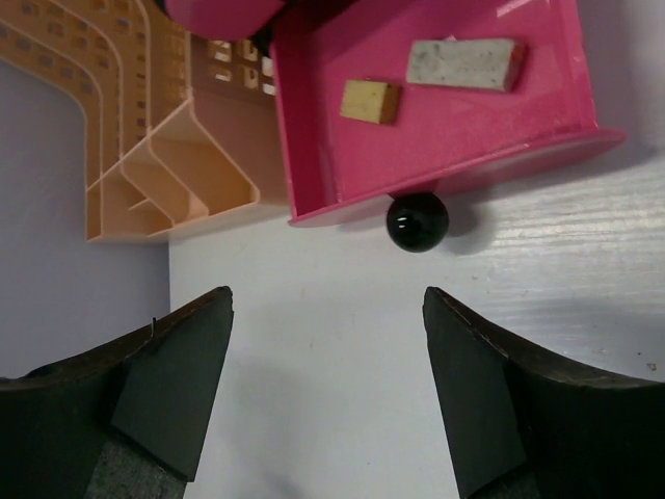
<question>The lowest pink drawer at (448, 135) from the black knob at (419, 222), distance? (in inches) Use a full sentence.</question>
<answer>The distance of the lowest pink drawer at (448, 135) from the black knob at (419, 222) is about 2.0 inches.</answer>
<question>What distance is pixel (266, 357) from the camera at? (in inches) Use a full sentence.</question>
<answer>The estimated depth of pixel (266, 357) from the camera is 13.6 inches.</answer>
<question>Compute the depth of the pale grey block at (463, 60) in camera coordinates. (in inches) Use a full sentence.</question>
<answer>The camera is separated from the pale grey block at (463, 60) by 7.3 inches.</answer>
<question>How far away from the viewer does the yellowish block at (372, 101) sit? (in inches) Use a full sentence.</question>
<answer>The estimated depth of the yellowish block at (372, 101) from the camera is 8.9 inches.</answer>
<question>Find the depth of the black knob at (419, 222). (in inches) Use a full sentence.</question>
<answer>Seen from the camera, the black knob at (419, 222) lies at a depth of 7.6 inches.</answer>
